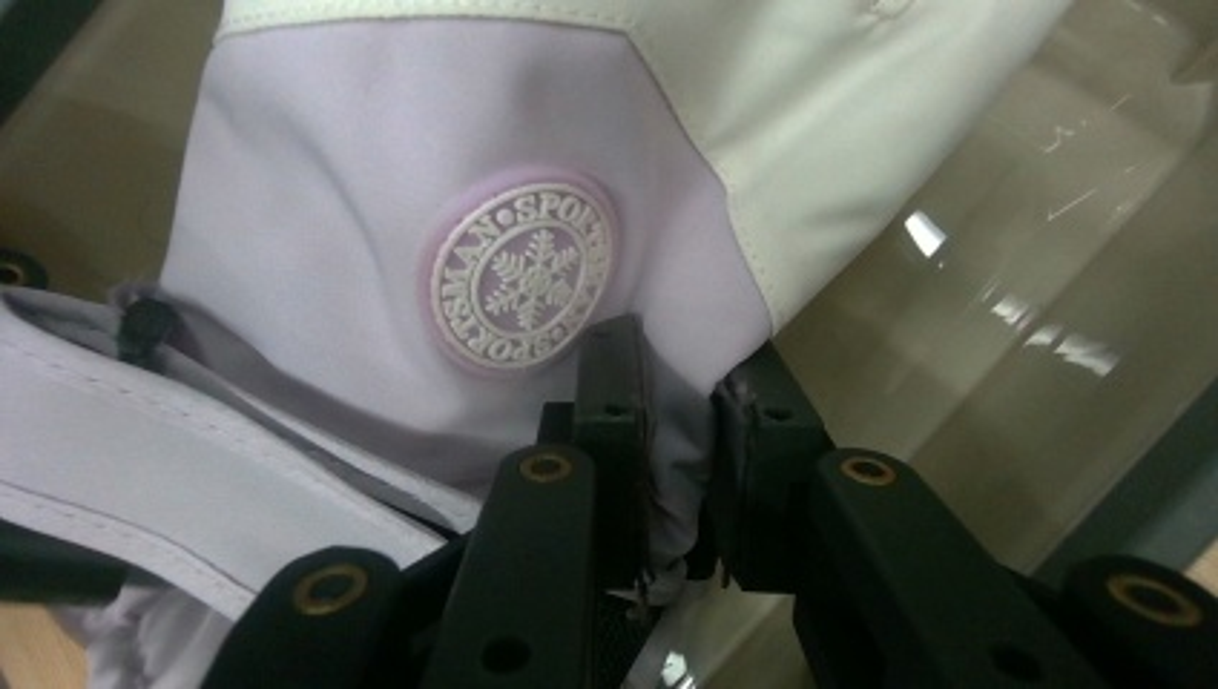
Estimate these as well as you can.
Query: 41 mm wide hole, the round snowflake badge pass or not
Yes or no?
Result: yes
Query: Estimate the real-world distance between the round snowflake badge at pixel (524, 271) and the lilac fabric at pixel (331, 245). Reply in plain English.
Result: I'd say 25 mm.
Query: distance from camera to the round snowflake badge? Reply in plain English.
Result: Its depth is about 84 mm.
